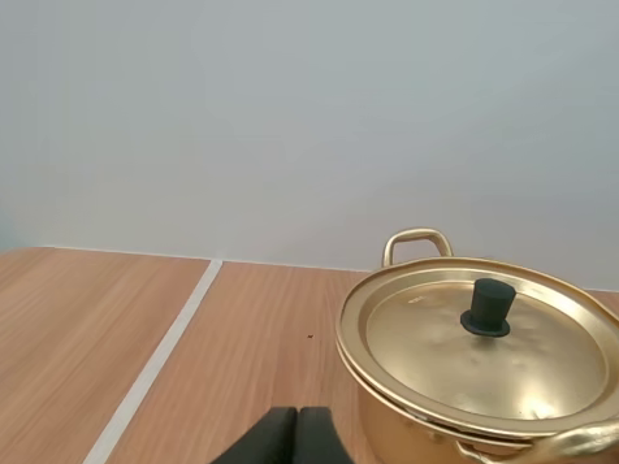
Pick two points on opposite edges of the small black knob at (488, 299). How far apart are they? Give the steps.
True size ~ 3.0 cm
Endpoints: (483, 334), (492, 280)
Size in pixels = sqrt((492 - 483)**2 + (334 - 280)**2) = 55 px
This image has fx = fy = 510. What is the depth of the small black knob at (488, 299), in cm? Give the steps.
Distance = focal length * true size / size in pixels = 510 * 3.0 / 55 = 27.8 cm
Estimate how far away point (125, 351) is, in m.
0.368
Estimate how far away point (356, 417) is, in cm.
32.4
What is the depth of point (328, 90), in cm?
41.1
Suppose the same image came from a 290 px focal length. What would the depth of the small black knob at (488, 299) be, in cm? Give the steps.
Distance = focal length * true size / size in pixels = 290 * 3.0 / 55 = 15.8 cm
